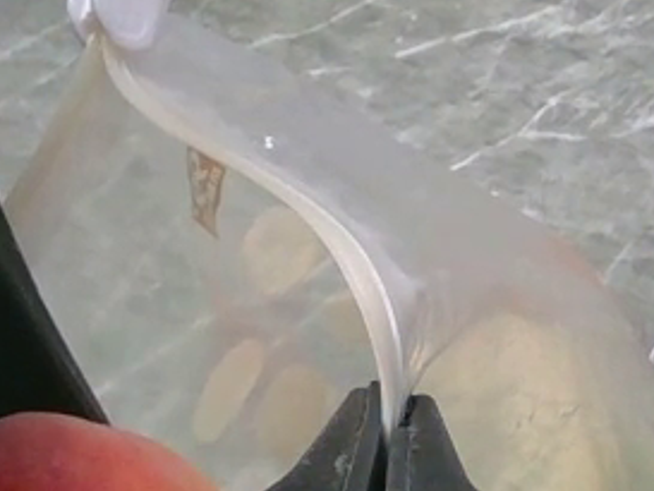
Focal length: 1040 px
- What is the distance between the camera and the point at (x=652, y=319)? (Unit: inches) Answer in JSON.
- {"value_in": 16}
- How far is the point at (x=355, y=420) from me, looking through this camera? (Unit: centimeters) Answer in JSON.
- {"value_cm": 13}
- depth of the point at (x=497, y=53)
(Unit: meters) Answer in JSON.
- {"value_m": 0.50}
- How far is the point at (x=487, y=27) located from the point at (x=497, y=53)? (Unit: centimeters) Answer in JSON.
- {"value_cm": 2}
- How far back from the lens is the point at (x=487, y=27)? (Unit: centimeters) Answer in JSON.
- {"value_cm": 51}
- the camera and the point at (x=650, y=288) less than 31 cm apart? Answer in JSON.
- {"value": false}
